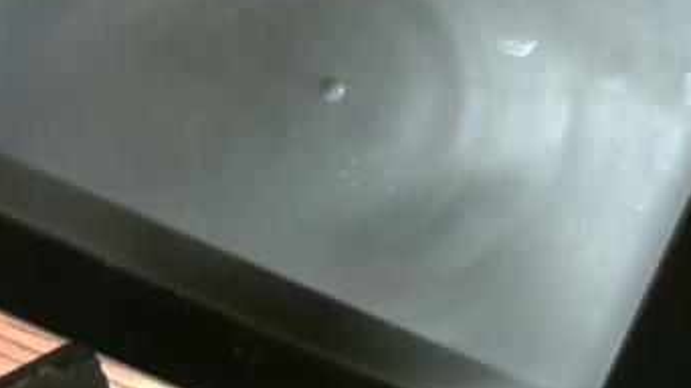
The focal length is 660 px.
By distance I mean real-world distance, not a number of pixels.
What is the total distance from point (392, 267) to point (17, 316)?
4.41 inches

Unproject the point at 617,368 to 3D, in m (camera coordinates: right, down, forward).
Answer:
(0.092, 0.059, 0.218)

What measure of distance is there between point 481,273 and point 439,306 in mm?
18

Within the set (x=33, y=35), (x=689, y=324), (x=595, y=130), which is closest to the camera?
(x=689, y=324)

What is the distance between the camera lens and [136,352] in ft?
0.658

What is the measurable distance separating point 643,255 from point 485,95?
0.250ft

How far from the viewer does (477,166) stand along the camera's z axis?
218 mm

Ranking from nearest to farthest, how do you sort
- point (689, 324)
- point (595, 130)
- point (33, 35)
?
point (689, 324) → point (595, 130) → point (33, 35)

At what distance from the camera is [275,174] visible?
0.228 metres

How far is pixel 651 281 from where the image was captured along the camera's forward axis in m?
0.214

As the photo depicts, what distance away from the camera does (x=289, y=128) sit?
0.739 feet

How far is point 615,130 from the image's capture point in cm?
21.1

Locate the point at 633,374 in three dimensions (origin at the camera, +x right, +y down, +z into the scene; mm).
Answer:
(95, 59, 210)

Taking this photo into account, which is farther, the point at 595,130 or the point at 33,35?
the point at 33,35

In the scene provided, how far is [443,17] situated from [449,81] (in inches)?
0.85

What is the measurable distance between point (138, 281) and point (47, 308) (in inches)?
1.38

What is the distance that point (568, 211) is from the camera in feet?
0.709

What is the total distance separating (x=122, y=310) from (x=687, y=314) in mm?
176

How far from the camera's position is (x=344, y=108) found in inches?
8.74

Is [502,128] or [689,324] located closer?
[689,324]

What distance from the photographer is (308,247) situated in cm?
23.0

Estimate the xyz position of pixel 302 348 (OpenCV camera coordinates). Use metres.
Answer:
(-0.014, 0.053, 0.233)

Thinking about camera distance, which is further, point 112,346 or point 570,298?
point 570,298
